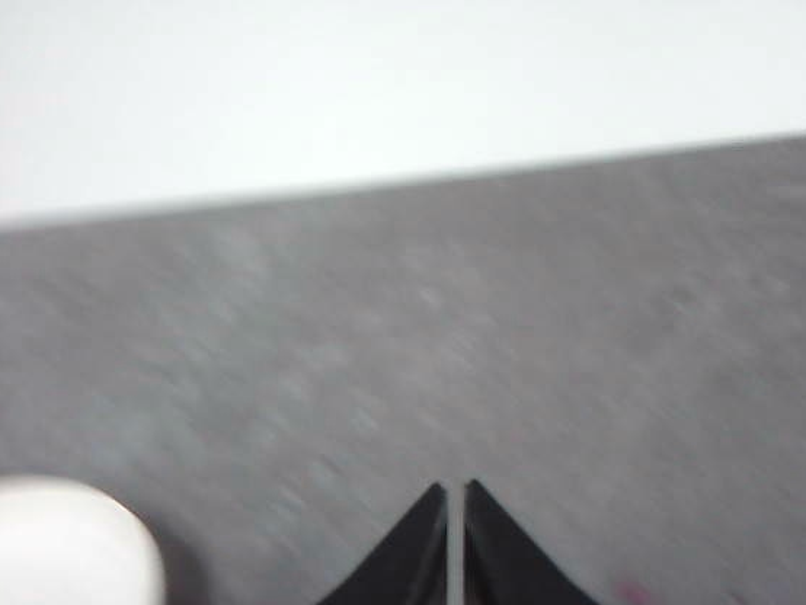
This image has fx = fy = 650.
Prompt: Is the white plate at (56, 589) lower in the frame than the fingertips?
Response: yes

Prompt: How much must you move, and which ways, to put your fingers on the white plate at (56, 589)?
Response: left by 17.2 cm, down by 12.9 cm and forward by 12.4 cm

